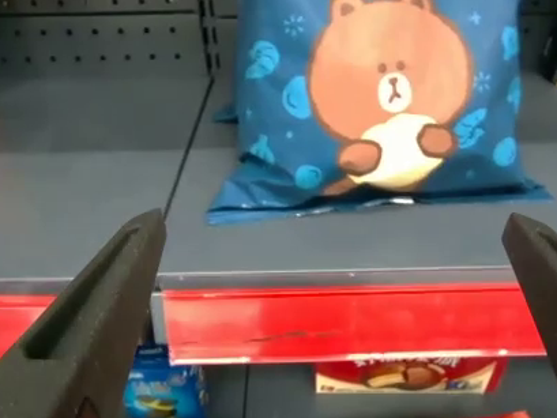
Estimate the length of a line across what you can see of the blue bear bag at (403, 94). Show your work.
Physical span ~ 17.2 cm
Edge pixels: (235, 108), (519, 86)
Span in the image = sqrt((519 - 235)**2 + (108 - 86)**2) = 285 px
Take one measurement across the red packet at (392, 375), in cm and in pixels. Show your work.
Physical span ~ 27.1 cm
Edge pixels: (316, 375), (500, 375)
Span in the image = 500 - 316 = 184 px
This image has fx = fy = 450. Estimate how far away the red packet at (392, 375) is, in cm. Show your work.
Depth = focal length * physical span / span in the image = 450 * 27.1 / 184 = 66.3 cm
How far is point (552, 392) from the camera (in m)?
0.669
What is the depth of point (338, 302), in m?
0.240
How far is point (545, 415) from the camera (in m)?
0.645
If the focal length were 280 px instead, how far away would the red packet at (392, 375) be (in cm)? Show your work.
Depth = focal length * physical span / span in the image = 280 * 27.1 / 184 = 41.2 cm
